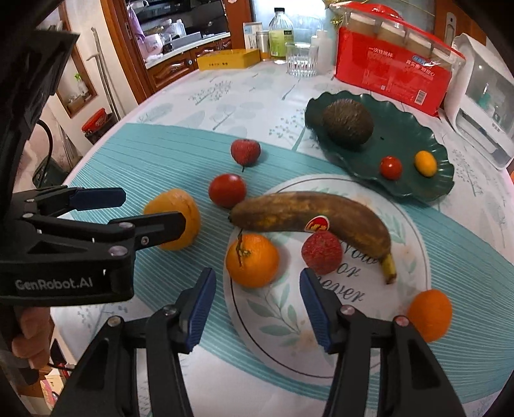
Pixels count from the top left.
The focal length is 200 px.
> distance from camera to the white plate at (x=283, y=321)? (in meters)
0.139 m
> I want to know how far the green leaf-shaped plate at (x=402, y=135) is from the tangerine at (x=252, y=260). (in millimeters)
308 mm
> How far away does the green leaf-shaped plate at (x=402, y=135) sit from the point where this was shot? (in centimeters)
23.3 cm
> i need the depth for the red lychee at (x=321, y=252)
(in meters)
0.137 m
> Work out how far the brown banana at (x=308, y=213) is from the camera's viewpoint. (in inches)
5.9 in
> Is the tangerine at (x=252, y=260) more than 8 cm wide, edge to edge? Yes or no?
no
